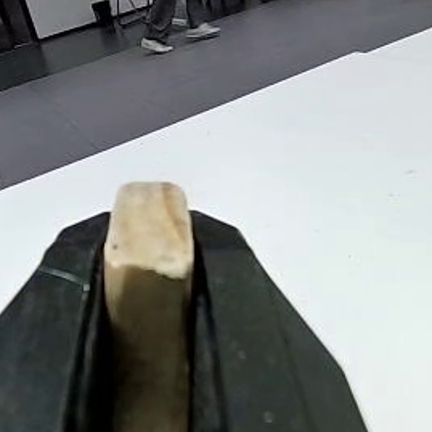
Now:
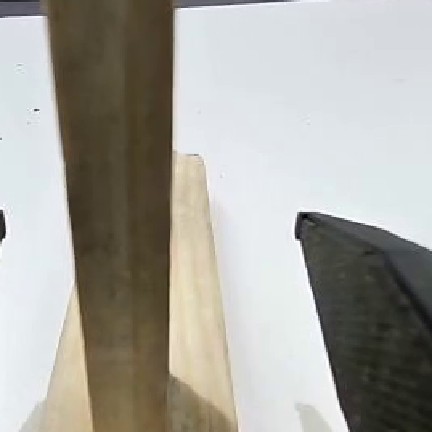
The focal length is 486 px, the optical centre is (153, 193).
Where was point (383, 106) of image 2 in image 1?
[406, 213]
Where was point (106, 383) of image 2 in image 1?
moved
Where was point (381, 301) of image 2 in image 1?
on the gripper
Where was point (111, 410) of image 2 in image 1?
out of view
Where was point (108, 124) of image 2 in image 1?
moved
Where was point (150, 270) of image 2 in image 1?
on the gripper
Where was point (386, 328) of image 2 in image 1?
on the gripper
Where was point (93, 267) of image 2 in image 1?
on the gripper
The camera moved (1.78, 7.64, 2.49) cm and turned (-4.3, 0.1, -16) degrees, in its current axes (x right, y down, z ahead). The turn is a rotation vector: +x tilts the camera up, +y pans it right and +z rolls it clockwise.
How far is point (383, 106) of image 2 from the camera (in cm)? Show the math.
In image 1: (406, 213)
Lens distortion: small
With the camera's turn undone = (406, 213) rotated by (4.3, -0.1, 16) degrees = (393, 245)
Shift in y = 245 - 106 = 139 px
Pixels from centre = 245 - 193 = 52 px
Depth = (focal length × move down - pixels from centre × move ahead) / shift = (486 × 7.64 - 52 × 2.49) / 139 = (3713.04 - 129.48) / 139 = 3583.56 / 139 = 25.8 cm
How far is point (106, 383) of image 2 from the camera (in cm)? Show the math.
In image 1: it moved, so can't triangulate
Depth ≈ 7.0 cm
